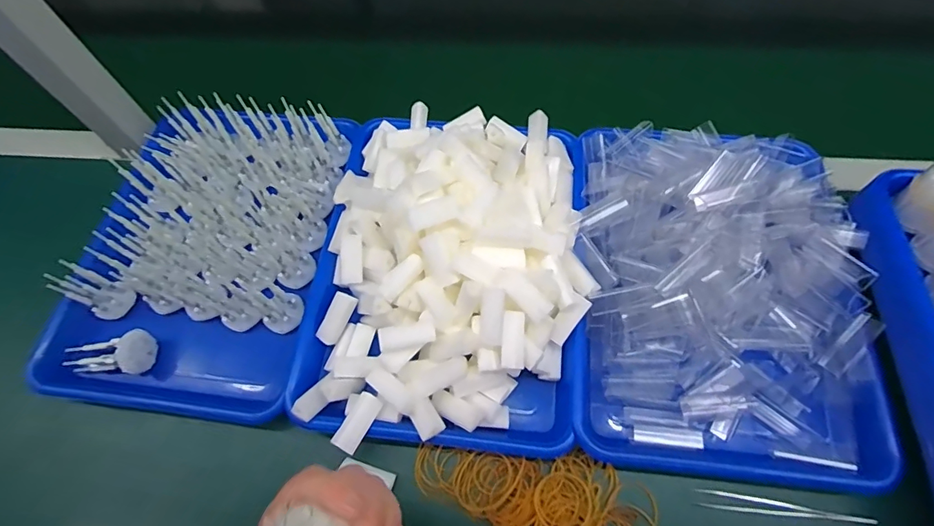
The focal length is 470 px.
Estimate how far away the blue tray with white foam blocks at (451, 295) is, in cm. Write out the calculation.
Opposite edges: (468, 111), (468, 439)
Physical size ≈ 29.4 cm
Apparent size = 439 - 111 = 328 px
Depth = focal length · physical size / apparent size = 470 · 29.4 / 328 = 42.1 cm
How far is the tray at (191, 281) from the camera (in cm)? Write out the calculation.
Opposite edges: (239, 95), (156, 410)
Physical size ≈ 32.3 cm
Apparent size = √((239 - 156)² + (410 - 95)²) = 326 px
Depth = focal length · physical size / apparent size = 470 · 32.3 / 326 = 46.6 cm
